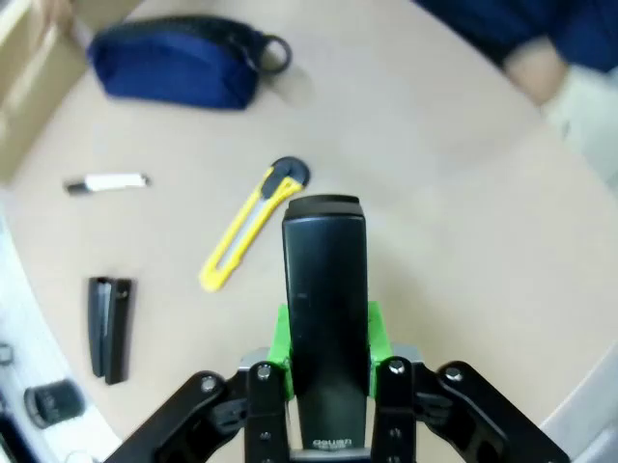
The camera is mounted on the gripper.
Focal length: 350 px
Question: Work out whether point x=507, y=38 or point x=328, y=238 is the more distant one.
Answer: point x=507, y=38

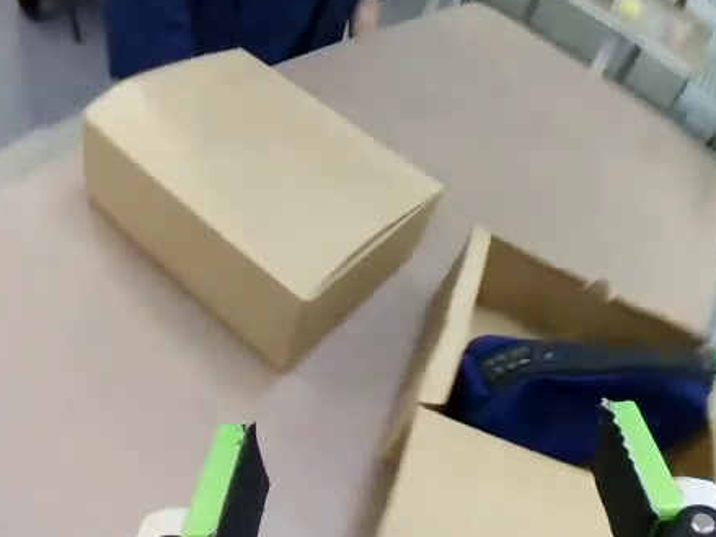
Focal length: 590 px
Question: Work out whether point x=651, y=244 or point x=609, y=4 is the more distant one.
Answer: point x=609, y=4

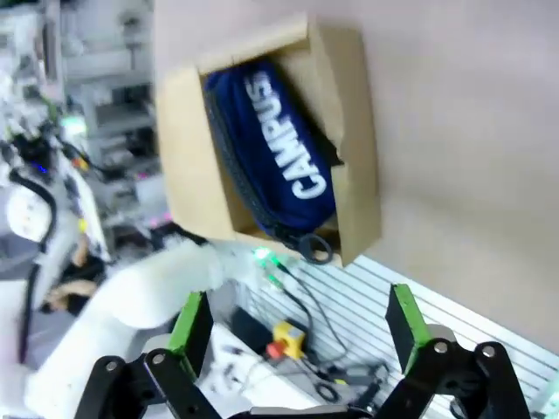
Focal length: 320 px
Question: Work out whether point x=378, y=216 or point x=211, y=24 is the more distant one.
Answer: point x=211, y=24

